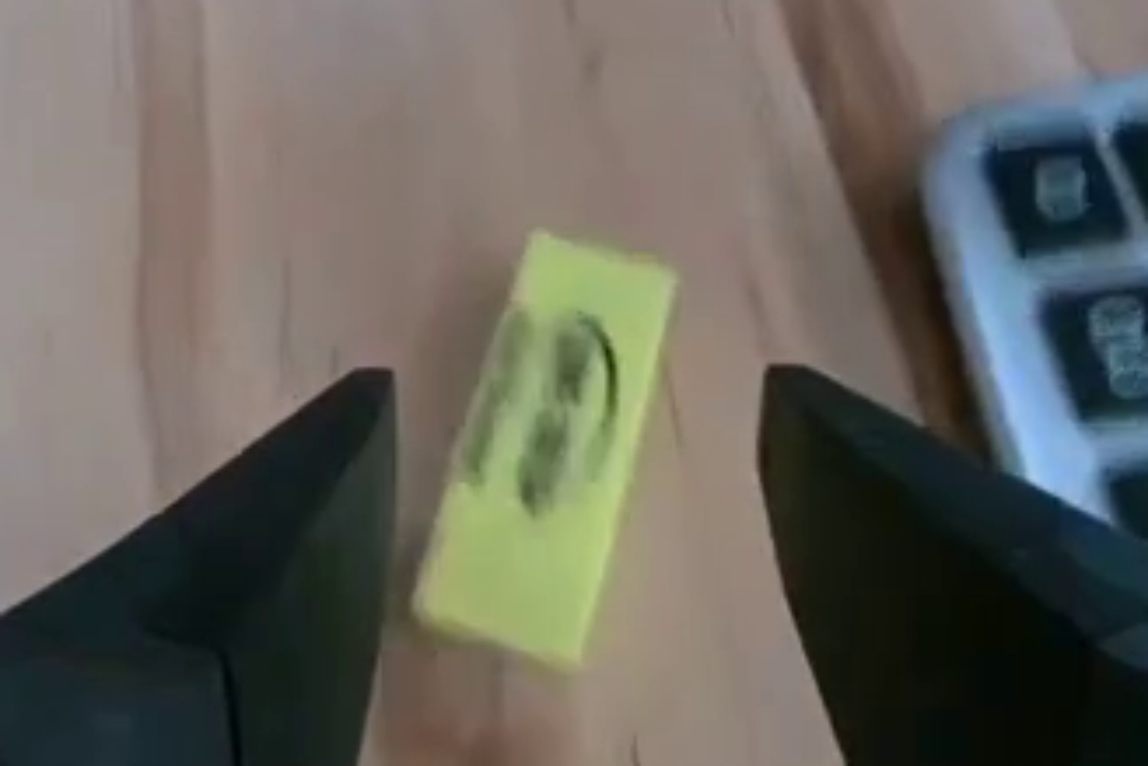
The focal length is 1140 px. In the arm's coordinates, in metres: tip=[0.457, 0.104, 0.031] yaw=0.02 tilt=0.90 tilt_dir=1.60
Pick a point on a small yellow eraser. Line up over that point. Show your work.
Small yellow eraser: at (544, 438)
Spot straight below the gripper: (581, 495)
Gap right in the image ≈ -0.005 m
Gap up in the image ≈ 0.007 m
Image right, in the arm's axes = (cos(yaw), sin(yaw)) = (cos(0.02), sin(0.02)) = (1.000, 0.020)
Image up, in the arm's axes = (-sin(yaw), cos(yaw)) = (-0.020, 1.000)
Move = gap right × image right + gap up × image up = -0.005 × (1.000, 0.020) + 0.007 × (-0.020, 1.000) = (-0.005, 0.007) m
New position = tip + move = (0.457, 0.104) + (-0.005, 0.007) = (0.452, 0.111) m
Distance to move = √((-0.005)² + 0.007²) = 0.009 m
Lined up before moving (within 0.02 m)? 0.009 < 0.02, so yes
